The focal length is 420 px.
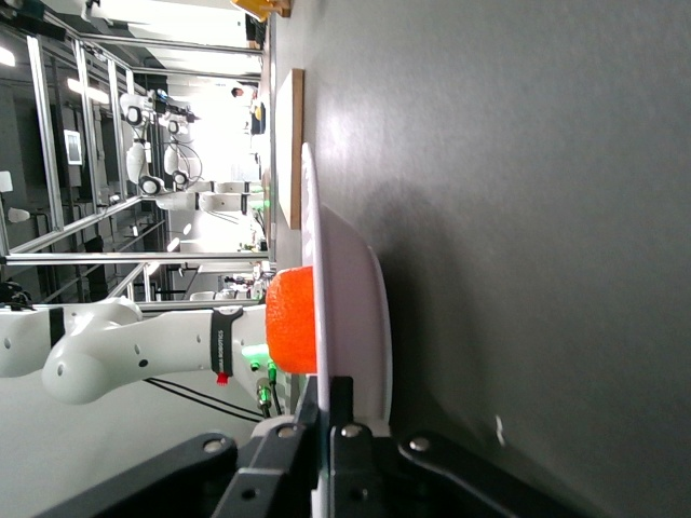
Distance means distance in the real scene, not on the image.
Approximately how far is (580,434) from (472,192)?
7.7 centimetres

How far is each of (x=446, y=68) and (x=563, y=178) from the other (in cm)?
7.9

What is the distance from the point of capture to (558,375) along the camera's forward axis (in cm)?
10.0

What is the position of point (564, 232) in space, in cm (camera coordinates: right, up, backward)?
(5.1, 0.7, -9.8)

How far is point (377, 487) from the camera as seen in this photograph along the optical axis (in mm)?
90

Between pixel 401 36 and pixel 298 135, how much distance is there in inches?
17.37

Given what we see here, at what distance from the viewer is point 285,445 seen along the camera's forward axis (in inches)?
4.50

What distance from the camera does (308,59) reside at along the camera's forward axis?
21.28 inches

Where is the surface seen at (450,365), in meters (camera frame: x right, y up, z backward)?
(0.038, -0.039, -0.155)

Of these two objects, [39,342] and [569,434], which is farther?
[39,342]

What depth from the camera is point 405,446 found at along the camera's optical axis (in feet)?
0.372

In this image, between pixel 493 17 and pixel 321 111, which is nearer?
pixel 493 17

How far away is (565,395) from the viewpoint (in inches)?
3.85

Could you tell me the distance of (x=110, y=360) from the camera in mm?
665

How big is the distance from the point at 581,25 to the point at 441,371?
0.120m

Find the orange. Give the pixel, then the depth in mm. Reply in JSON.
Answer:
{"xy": [292, 321], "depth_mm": 226}

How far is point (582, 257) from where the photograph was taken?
0.092 metres
